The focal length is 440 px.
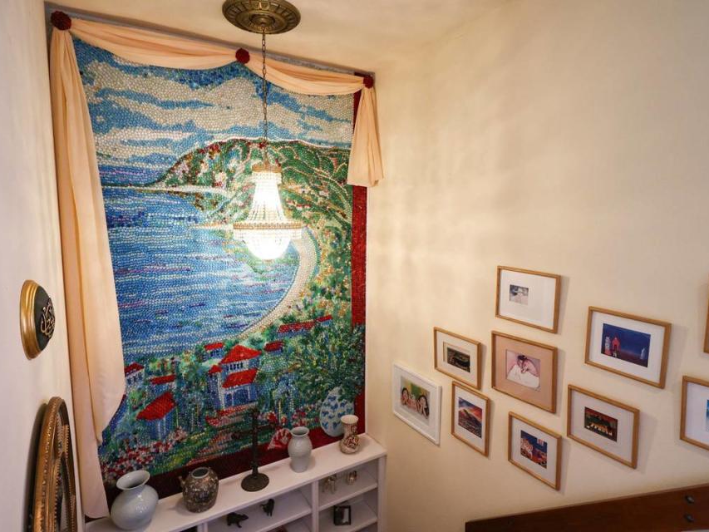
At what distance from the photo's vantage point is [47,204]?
1.50 m

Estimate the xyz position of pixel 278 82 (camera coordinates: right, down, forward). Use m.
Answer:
(-0.42, -1.01, 2.41)

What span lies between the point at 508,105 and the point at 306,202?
1.27 metres

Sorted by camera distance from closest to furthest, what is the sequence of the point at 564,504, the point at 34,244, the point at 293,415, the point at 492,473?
the point at 34,244, the point at 564,504, the point at 492,473, the point at 293,415

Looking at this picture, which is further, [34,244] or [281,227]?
[281,227]

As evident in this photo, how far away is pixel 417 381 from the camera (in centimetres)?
259

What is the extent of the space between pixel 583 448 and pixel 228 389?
1825 millimetres

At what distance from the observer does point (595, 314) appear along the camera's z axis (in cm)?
164

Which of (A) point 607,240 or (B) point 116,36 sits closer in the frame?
(A) point 607,240

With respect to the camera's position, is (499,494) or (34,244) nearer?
(34,244)

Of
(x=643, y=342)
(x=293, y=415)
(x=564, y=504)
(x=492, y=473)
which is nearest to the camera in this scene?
(x=643, y=342)

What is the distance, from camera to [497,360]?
207cm

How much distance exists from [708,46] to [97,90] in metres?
2.38

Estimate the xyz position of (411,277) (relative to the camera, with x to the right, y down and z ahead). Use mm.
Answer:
(337, 67, 2607)

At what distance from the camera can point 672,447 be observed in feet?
4.83

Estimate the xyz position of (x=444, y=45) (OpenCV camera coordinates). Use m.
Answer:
(0.46, -1.13, 2.23)

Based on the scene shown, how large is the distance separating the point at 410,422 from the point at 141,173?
2.07m

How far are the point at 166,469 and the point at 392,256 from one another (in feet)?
5.82

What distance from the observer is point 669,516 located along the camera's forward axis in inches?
56.4

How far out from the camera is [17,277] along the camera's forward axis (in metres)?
0.90

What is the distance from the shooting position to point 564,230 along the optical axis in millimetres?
1732

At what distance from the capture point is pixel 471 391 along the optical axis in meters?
2.24

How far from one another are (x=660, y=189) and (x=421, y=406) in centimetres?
169
